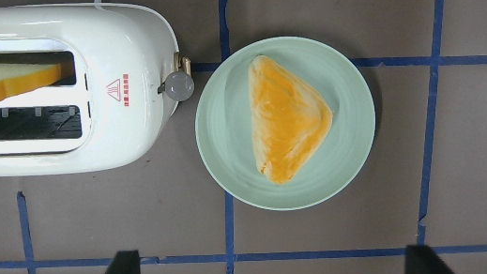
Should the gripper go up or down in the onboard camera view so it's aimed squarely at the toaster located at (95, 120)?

up

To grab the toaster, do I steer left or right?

left

